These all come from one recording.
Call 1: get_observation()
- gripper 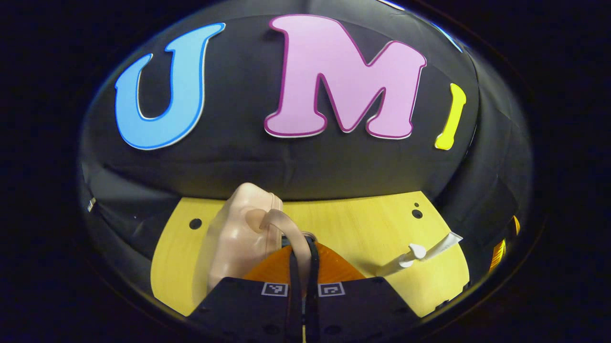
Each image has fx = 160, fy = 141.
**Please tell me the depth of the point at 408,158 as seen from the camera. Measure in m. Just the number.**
0.410

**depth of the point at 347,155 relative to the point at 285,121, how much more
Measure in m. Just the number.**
0.100

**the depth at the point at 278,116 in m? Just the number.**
0.250

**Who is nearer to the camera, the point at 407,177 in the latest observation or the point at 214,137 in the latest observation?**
point at 214,137 in the latest observation

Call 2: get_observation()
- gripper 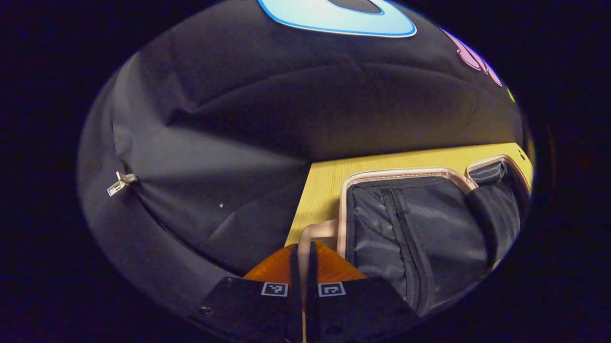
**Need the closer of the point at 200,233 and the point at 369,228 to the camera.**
point at 369,228

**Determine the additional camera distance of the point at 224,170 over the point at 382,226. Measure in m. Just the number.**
0.185

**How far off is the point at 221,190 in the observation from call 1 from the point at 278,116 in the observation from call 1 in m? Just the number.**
0.327

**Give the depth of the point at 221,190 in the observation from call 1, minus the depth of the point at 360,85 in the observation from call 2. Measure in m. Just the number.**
0.206

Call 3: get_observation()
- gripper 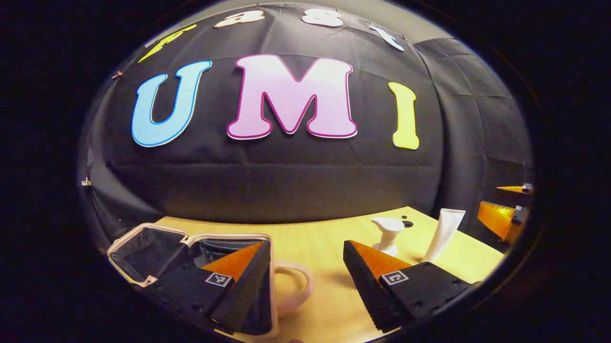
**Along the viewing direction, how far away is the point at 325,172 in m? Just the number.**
0.446

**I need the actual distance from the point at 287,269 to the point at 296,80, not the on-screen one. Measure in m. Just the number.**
0.533

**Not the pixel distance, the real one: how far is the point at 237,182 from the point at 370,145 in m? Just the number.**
0.417

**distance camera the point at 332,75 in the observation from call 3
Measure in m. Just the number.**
0.363

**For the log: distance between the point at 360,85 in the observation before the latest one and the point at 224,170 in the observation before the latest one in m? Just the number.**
0.370

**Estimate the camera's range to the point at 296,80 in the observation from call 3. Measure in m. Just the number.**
0.343

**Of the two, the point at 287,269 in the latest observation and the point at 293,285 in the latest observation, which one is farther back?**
point at 287,269 in the latest observation

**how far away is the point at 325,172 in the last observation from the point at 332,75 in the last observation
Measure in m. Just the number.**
0.335

